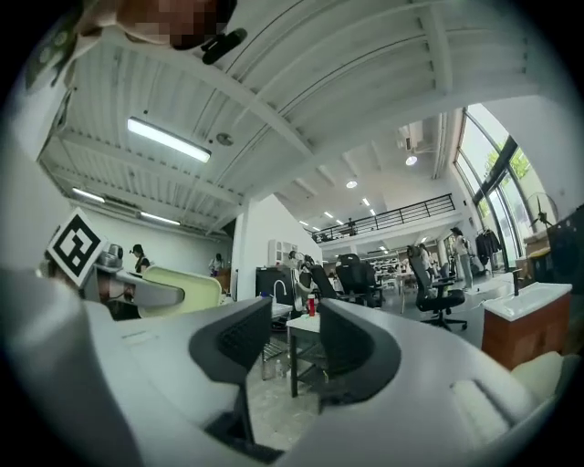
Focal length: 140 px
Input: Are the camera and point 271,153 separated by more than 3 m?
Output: no
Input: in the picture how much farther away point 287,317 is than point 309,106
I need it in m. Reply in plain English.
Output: From the camera, point 287,317 is more distant than point 309,106 by 0.33 m.
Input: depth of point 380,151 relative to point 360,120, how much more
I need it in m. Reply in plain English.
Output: From the camera, point 380,151 is more distant than point 360,120 by 3.67 m.
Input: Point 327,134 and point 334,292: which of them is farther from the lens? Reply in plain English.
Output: Of the two, point 327,134 and point 334,292, the farther is point 327,134.
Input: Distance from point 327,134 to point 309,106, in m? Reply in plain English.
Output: The direct distance between point 309,106 and point 327,134 works out to 0.44 m.
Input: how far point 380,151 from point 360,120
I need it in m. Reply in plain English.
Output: The direct distance between point 380,151 and point 360,120 works out to 5.18 m.
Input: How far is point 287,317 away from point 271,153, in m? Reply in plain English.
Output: The vector from point 287,317 to point 271,153 has a length of 2.22 m.
